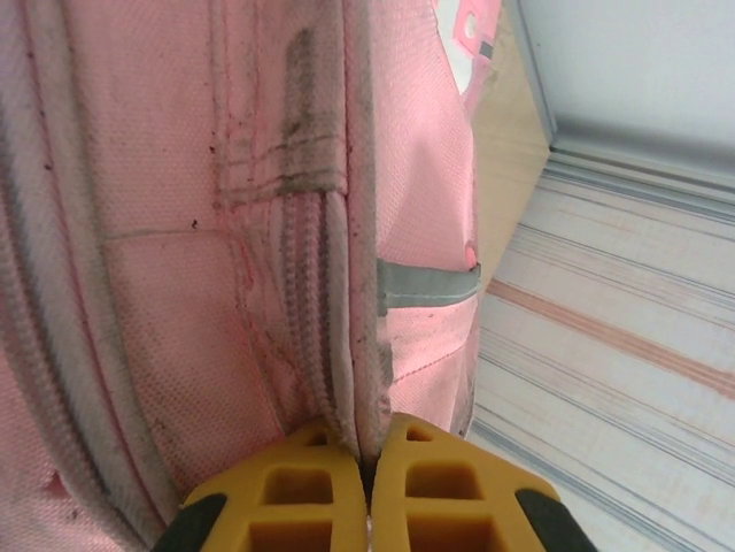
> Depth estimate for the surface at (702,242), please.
64.4 cm
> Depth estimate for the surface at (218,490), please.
6.5 cm
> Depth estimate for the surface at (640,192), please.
69.8 cm
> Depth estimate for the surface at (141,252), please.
7.2 cm
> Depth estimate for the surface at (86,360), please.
6.7 cm
